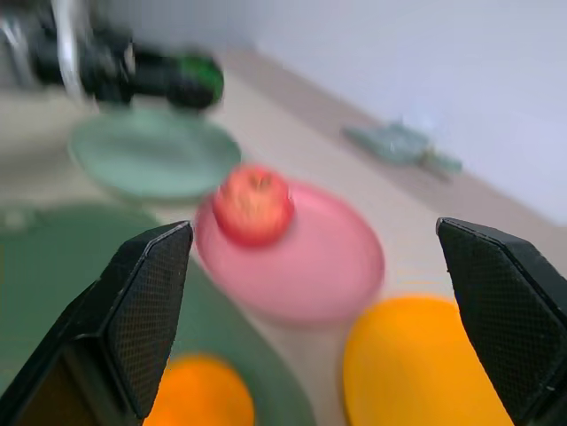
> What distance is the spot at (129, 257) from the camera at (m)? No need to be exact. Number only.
0.07
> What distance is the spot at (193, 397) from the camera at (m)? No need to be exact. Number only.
0.18
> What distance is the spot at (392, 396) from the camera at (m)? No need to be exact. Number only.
0.26
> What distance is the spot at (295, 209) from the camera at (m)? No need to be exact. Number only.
0.41
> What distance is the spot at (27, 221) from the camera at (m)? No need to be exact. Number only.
0.31
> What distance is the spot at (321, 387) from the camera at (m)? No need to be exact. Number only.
0.26
